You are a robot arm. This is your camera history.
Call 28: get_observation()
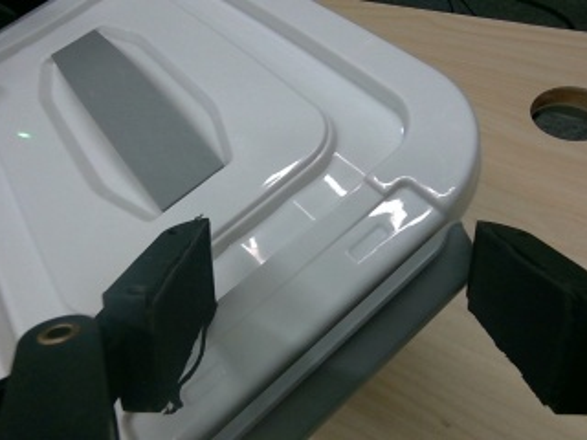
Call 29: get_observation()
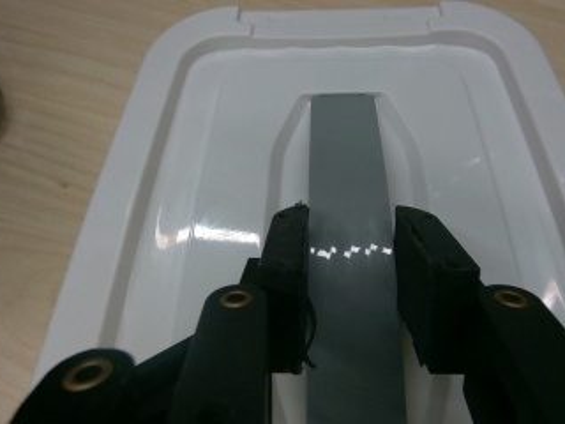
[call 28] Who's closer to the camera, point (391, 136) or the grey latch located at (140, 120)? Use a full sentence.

Of the grey latch located at (140, 120) and point (391, 136), the one nearer the lens is point (391, 136).

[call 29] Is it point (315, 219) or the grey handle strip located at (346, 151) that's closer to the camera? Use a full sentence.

Of point (315, 219) and the grey handle strip located at (346, 151), nearest the camera position is point (315, 219).

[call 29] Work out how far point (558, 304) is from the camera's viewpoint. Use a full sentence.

The z-distance from the camera to point (558, 304) is 5.2 in.

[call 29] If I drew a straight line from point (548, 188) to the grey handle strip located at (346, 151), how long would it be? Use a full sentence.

Going straight from point (548, 188) to the grey handle strip located at (346, 151) covers 3.5 in.

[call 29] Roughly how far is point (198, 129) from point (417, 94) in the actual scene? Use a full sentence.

The 3D distance between point (198, 129) and point (417, 94) comes to 4.1 in.

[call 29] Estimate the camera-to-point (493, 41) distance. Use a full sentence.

The estimated depth of point (493, 41) from the camera is 7.0 in.

